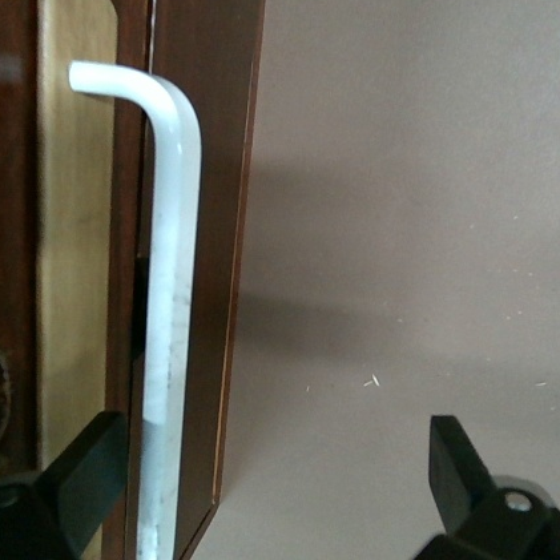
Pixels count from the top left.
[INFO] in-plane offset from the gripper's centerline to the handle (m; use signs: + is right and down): [-0.02, -0.10]
